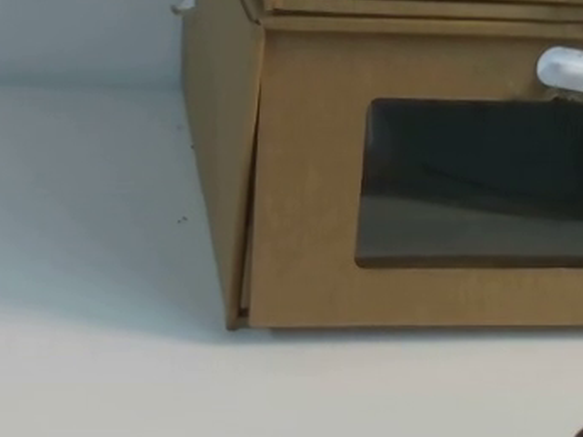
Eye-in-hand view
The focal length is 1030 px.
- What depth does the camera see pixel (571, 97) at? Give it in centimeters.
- Approximately 44.7 centimeters
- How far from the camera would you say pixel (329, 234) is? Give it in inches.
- Approximately 17.8 inches
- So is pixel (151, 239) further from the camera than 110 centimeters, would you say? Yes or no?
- No
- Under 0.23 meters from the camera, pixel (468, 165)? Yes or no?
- No
